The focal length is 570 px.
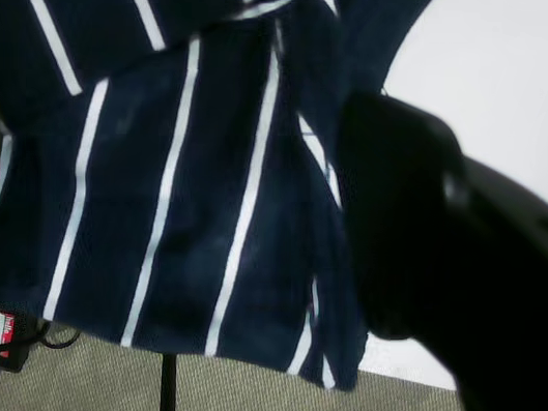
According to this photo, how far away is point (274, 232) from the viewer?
0.583ft

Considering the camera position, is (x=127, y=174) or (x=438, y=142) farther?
(x=127, y=174)

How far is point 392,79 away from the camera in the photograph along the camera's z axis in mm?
190

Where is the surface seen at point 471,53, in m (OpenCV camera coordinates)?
(0.060, -0.048, 0.192)

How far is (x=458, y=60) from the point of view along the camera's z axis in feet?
0.630

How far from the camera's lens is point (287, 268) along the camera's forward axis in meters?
0.180

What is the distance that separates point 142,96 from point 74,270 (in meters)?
0.061

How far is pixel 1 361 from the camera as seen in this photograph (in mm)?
916

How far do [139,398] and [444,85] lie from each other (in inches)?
36.88

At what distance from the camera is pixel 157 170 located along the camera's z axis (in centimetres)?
17.1

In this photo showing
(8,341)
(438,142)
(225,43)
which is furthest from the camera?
(8,341)

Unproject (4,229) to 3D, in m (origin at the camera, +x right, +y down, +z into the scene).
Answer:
(-0.087, 0.008, 0.172)

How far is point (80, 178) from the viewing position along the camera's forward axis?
0.559ft

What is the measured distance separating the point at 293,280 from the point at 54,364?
0.908m

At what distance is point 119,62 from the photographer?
16.3 centimetres

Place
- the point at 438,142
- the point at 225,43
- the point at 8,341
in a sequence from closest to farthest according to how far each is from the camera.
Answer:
the point at 438,142, the point at 225,43, the point at 8,341

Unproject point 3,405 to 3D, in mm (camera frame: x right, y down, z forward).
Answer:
(-484, 361, 963)

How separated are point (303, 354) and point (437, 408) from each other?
38.32 inches

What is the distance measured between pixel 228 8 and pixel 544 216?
111 mm

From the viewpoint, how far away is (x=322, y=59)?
0.164m

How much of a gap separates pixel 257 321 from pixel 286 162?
5.1cm

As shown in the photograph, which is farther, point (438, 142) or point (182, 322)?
point (182, 322)

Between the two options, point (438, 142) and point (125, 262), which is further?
point (125, 262)
